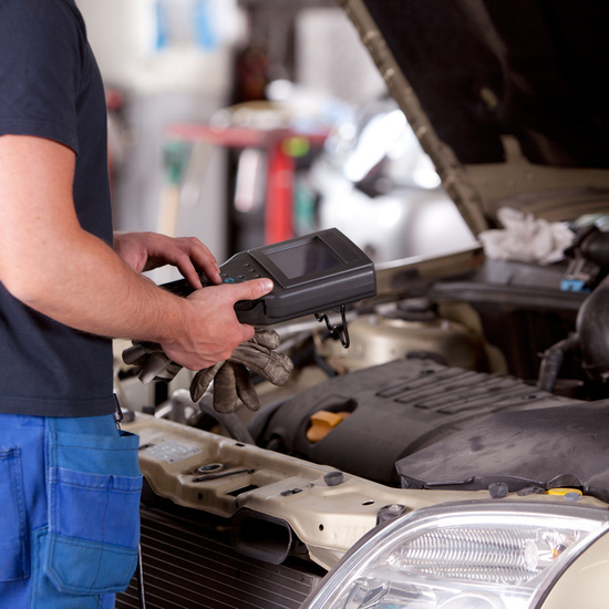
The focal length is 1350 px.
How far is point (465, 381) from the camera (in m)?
2.047
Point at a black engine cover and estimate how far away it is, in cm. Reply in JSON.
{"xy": [393, 413], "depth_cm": 191.7}
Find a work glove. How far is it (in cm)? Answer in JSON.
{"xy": [223, 371], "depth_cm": 173.6}
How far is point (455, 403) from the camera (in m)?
1.945
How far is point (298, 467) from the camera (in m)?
1.745
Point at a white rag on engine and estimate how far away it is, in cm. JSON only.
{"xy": [526, 238], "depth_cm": 251.4}
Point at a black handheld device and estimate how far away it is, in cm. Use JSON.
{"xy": [299, 277], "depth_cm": 164.6}
